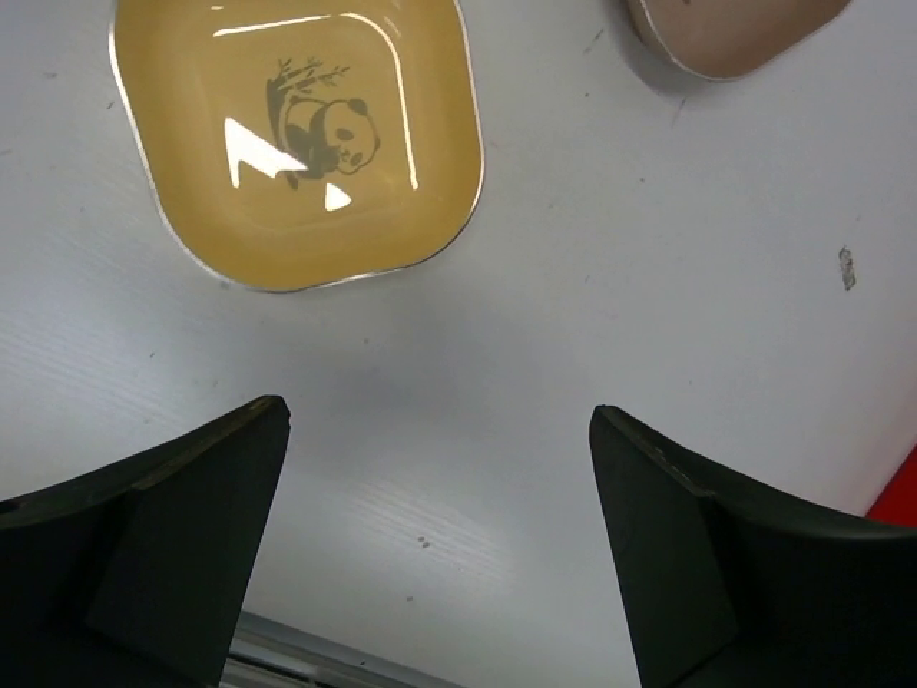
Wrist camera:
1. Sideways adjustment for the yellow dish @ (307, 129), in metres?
Looks like 0.067 m left.
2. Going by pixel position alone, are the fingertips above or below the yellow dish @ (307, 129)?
In the photo, the fingertips are below the yellow dish @ (307, 129).
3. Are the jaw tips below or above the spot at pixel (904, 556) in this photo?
In the photo, the jaw tips are above the spot at pixel (904, 556).
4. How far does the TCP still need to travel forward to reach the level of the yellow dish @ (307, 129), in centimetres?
16.7 cm from the fingertips.
